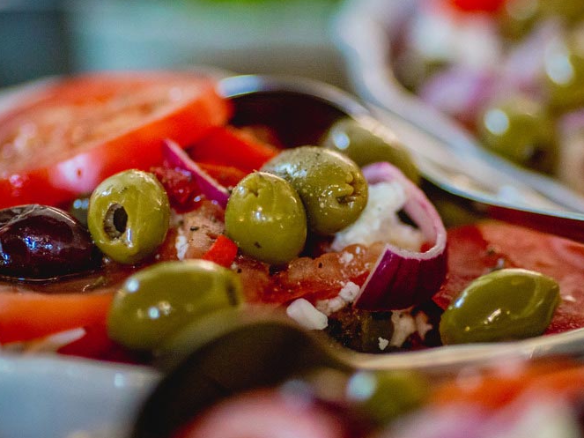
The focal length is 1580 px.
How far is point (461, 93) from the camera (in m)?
0.446
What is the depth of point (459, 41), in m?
0.477
